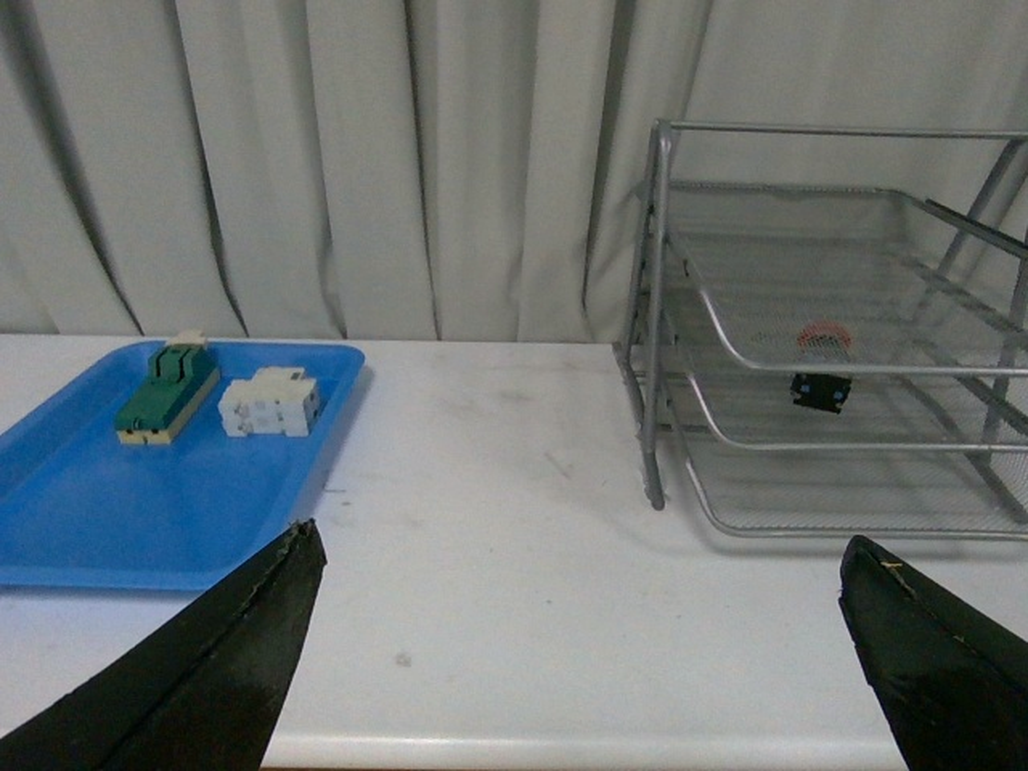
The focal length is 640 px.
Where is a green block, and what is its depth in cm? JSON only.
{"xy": [166, 395], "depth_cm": 57.5}
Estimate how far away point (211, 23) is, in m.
0.56
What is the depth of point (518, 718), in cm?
35.2
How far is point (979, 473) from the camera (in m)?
0.54
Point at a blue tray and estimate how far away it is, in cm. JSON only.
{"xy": [145, 484], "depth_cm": 51.7}
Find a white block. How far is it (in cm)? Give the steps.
Pixel: (267, 402)
Edge pixels: (219, 402), (320, 402)
Span in the image = 320 - 219 = 101 px
Actual span: about 8.5 cm
Depth = focal length * actual span / span in the image = 640 * 8.5 / 101 = 53.9 cm
